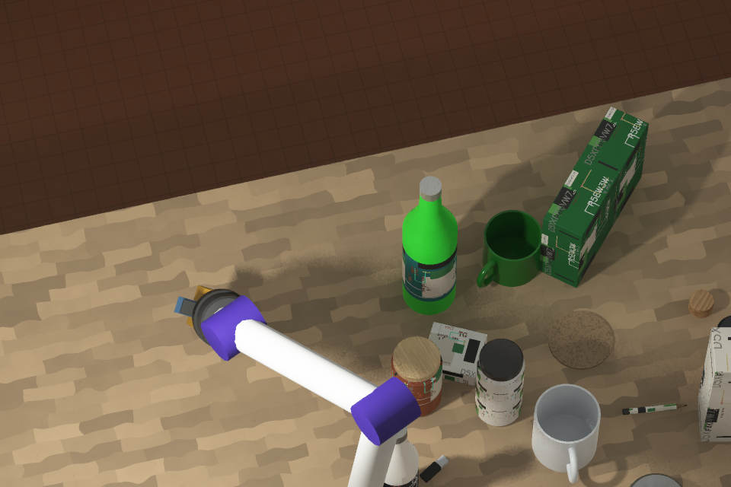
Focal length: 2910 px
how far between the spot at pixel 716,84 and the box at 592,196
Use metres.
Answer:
0.38 m.
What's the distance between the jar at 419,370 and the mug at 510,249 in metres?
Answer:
0.31 m.
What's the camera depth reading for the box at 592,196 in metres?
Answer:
4.06 m.
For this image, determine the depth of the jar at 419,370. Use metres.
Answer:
3.97 m.
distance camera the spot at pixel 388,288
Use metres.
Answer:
4.17 m.
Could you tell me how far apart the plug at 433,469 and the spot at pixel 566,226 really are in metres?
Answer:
0.38 m.
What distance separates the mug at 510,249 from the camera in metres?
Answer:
4.19 m.
